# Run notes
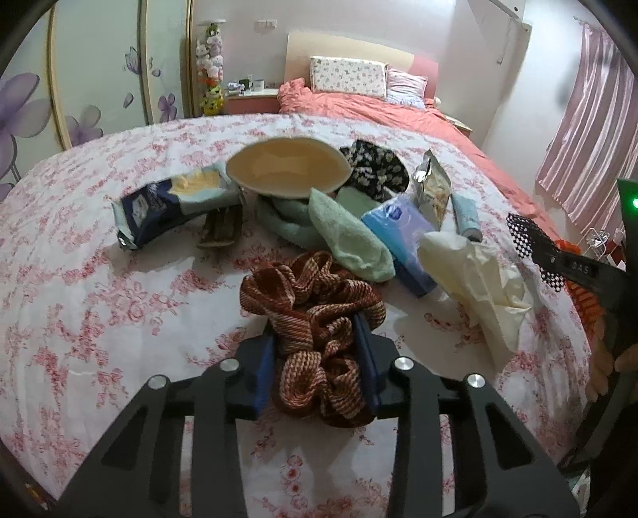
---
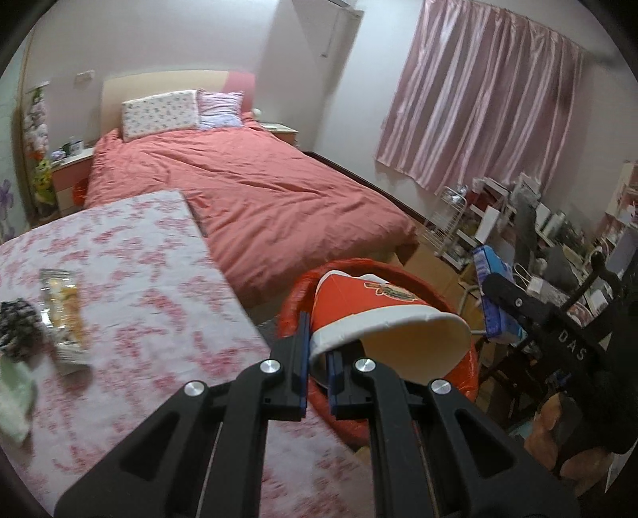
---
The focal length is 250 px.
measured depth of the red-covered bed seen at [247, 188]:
1039 mm
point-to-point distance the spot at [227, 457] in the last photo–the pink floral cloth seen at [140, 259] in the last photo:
305 mm
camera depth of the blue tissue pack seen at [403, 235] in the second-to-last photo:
167 mm
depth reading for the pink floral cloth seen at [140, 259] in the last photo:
257 mm
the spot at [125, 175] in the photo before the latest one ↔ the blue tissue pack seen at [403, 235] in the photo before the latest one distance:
334 mm
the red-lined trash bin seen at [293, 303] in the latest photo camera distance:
285 mm
